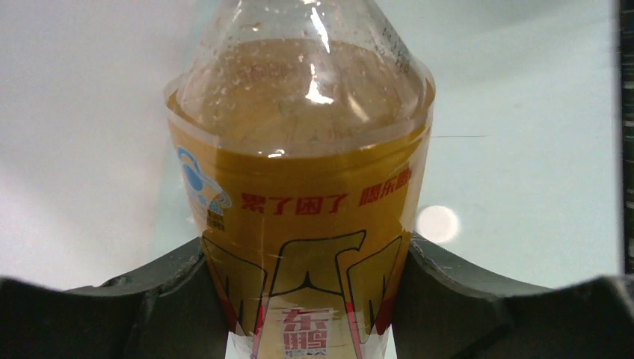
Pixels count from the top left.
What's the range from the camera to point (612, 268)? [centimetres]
25.0 cm
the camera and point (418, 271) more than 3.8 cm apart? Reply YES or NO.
YES
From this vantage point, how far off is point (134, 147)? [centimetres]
64.0 cm
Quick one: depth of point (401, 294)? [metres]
0.104 m
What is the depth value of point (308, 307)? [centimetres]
8.6 cm
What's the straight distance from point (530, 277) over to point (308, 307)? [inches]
10.8 in
